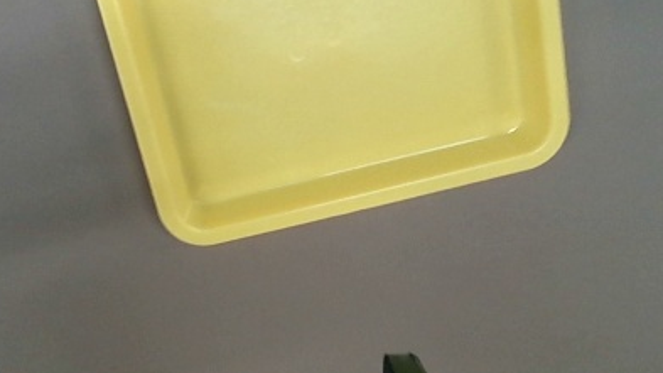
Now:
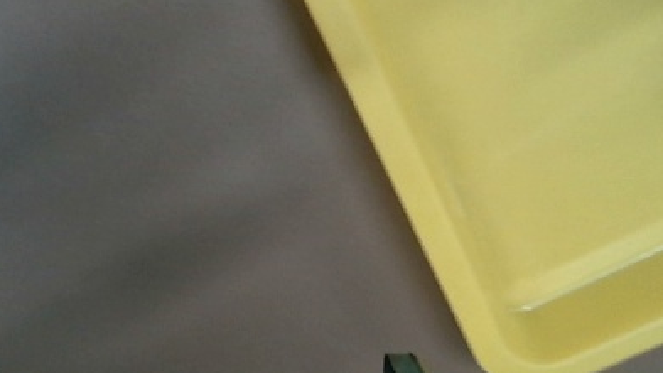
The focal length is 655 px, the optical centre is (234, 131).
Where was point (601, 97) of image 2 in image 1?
[258, 85]
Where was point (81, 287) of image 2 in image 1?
out of view
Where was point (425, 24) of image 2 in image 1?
[166, 20]
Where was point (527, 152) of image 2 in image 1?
[214, 107]
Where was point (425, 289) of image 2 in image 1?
[147, 177]
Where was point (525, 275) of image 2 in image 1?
[207, 184]
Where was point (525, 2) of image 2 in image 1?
[221, 22]
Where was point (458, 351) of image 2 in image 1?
[162, 224]
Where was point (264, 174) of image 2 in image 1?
[65, 82]
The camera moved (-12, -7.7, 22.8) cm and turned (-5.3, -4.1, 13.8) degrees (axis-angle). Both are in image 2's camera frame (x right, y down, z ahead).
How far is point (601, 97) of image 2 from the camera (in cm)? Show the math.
Same point in image 1: (258, 85)
Lens distortion: small
Corrected for the turn = (258, 85) rotated by (5.3, 4.1, -13.8) degrees = (286, 14)
Disparity in x = 286 - 601 = -315 px
Pixels from centre = 286 - 234 = 52 px
Depth = (focal length * move right - pixels from centre * move ahead) / disparity = (655 * (-12) - 52 * 22.8) / (-315) = (-7860 - 1185.6) / (-315) = -9045.6 / (-315) = 28.7 cm
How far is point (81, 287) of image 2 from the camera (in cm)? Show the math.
Same point in image 1: out of view, so can't triangulate
Estimated depth ≈ 30.2 cm
